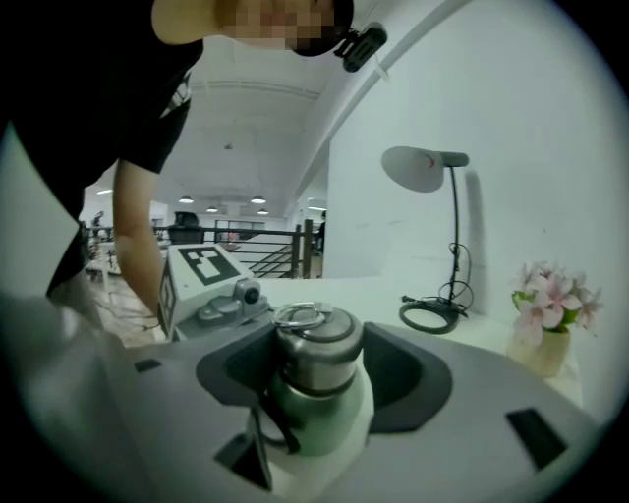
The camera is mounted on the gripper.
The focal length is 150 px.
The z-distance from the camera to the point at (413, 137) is 506 millimeters.
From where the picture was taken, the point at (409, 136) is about 524 millimeters away.
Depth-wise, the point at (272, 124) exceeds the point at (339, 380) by 2630 millimeters.
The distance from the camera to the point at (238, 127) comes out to 2447 millimeters.
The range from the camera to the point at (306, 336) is 85 millimeters.
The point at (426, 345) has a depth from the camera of 60 millimeters.
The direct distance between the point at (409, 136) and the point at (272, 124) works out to 3522 millimeters.
